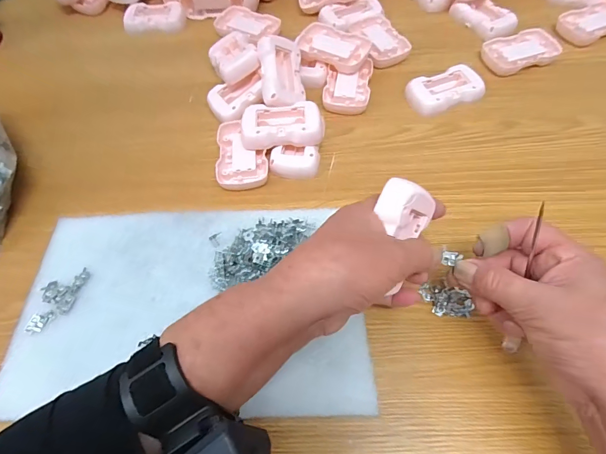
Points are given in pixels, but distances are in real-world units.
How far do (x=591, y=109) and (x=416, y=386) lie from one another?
0.39 meters

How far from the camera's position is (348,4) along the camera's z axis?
20.83 inches

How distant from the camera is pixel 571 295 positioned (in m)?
0.21

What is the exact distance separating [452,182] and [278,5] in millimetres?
401

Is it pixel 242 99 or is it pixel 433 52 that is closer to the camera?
pixel 242 99

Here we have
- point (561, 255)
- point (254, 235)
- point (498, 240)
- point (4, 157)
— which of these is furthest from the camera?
point (4, 157)

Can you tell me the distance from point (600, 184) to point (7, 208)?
621mm

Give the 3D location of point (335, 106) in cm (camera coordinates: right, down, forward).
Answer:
(3.9, -14.2, 43.4)

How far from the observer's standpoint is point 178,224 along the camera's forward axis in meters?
0.36

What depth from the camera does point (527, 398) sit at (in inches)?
10.86

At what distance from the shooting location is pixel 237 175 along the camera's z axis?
1.265 ft

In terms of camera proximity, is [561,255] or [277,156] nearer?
[561,255]

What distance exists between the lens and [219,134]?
16.32 inches

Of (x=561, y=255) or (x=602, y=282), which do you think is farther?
(x=561, y=255)

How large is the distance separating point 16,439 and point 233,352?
14.5cm

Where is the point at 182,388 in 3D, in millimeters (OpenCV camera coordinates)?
(-63, 84, 187)

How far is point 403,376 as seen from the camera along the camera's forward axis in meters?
0.29

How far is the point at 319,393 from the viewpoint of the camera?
0.927 feet

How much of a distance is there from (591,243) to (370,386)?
257 millimetres

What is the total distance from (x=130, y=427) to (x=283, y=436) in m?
0.12

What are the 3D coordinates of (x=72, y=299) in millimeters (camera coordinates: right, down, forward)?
(-213, 67, 333)

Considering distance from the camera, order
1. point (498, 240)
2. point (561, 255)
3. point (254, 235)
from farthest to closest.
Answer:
point (254, 235)
point (498, 240)
point (561, 255)

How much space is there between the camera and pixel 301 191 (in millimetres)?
384
